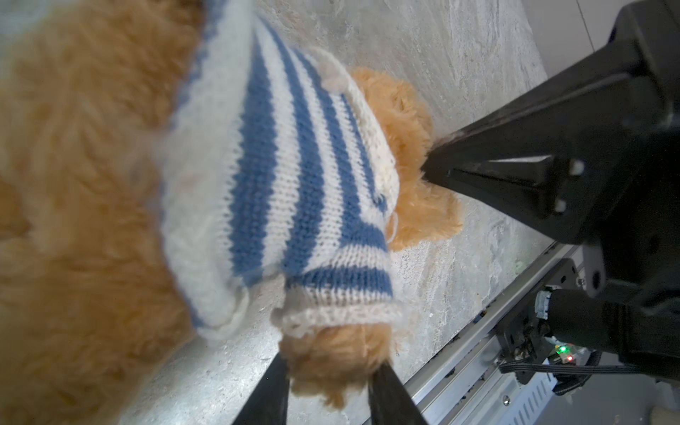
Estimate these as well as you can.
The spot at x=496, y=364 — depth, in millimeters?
281mm

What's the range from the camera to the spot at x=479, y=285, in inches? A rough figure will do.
11in

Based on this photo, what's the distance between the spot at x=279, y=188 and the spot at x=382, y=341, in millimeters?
57mm

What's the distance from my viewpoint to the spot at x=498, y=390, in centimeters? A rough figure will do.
27cm

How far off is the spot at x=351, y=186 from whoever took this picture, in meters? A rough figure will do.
0.08m

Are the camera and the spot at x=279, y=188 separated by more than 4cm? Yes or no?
Yes

